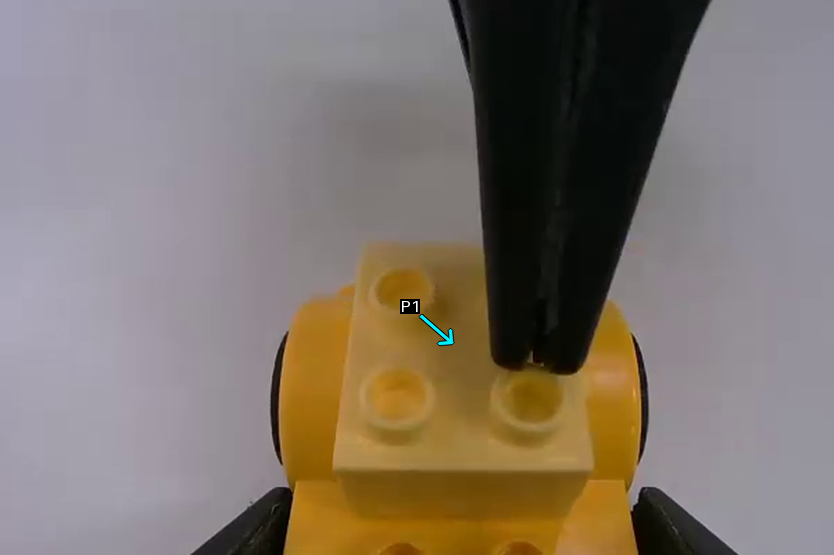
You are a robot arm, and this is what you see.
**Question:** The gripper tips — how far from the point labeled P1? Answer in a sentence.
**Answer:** From the end effector fingertips to the point labeled P1 it is 3.9 cm.

